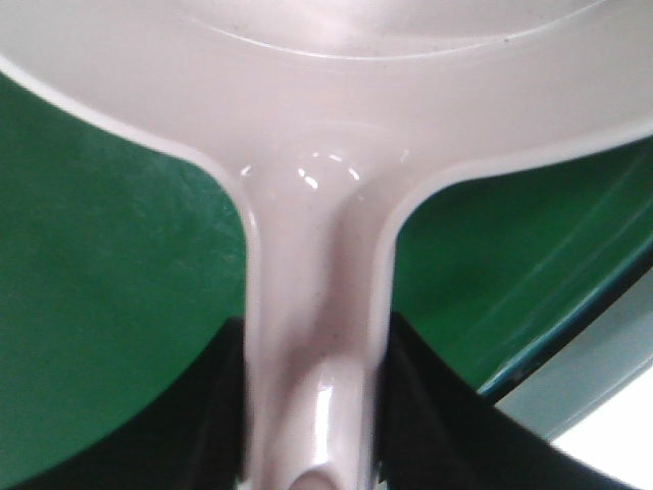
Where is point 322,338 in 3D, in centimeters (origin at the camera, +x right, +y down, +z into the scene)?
(0.2, 2.4, 10.5)

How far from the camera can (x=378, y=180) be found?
0.109m

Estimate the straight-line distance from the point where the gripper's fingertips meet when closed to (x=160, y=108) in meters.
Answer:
0.068

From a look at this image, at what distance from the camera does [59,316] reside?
0.246 metres

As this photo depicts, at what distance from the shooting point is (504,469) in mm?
66

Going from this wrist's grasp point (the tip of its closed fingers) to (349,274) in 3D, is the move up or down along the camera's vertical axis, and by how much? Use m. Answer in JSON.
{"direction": "up", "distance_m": 0.019}

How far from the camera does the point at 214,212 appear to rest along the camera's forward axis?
19.8cm

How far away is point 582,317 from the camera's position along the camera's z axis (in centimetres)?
17.5

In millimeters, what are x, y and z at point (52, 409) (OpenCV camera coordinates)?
(-143, 103, 283)

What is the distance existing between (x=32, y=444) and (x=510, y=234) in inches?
11.59

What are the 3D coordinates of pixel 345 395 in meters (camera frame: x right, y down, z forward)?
(0.006, 0.032, 0.093)

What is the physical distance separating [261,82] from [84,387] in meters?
0.209

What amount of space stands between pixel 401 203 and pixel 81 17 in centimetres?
9.4

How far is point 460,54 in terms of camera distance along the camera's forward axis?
0.448 ft

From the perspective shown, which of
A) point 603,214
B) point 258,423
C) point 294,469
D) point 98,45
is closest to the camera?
point 258,423

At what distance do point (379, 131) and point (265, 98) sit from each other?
3.3 centimetres

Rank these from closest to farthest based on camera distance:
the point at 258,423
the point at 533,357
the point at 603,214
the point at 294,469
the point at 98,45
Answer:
the point at 258,423
the point at 294,469
the point at 98,45
the point at 603,214
the point at 533,357

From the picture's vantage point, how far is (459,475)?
2.46 inches

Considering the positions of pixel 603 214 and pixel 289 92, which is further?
pixel 603 214

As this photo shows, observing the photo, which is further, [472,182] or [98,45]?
[472,182]

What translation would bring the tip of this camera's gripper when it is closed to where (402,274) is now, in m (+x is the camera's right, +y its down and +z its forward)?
(0.035, -0.010, 0.074)

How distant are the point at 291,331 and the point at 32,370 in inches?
8.79

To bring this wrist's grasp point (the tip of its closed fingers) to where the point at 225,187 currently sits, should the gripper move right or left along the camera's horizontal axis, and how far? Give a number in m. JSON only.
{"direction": "left", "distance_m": 0.018}

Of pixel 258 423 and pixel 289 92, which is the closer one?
pixel 258 423

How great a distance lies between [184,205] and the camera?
0.199m

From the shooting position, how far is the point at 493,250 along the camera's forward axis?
18.2 cm
